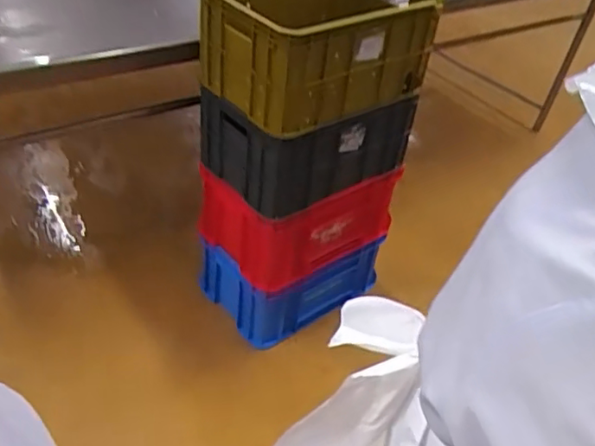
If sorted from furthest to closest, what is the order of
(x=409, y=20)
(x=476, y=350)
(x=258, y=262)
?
(x=258, y=262)
(x=409, y=20)
(x=476, y=350)

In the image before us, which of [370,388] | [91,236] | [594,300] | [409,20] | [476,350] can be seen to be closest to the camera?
[594,300]

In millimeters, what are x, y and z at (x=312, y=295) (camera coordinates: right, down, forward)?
(48, 230, 1919)

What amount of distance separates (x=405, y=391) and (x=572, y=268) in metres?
0.403

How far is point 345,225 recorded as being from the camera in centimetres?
177.5

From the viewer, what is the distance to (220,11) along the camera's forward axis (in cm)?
148.3

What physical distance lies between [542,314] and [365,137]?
50.97 inches

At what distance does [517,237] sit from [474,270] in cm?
5.5

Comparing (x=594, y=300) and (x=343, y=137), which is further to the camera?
(x=343, y=137)

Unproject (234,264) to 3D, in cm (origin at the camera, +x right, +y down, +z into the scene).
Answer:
(-19.0, 12.7, 183.1)

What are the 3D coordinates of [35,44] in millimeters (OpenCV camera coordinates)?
(-817, -558, 1885)

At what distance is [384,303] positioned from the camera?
32.95 inches

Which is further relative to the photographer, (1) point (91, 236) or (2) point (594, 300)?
(1) point (91, 236)

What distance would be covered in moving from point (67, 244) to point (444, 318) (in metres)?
2.173

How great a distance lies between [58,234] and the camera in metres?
2.423

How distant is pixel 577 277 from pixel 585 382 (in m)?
0.065

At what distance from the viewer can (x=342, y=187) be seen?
65.62 inches

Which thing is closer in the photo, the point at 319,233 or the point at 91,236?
the point at 319,233

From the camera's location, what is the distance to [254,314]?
6.177ft

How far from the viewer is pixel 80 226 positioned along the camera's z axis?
8.062 ft

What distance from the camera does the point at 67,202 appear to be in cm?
247.5

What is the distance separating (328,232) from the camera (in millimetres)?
1757

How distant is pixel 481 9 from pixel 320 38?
1.337m
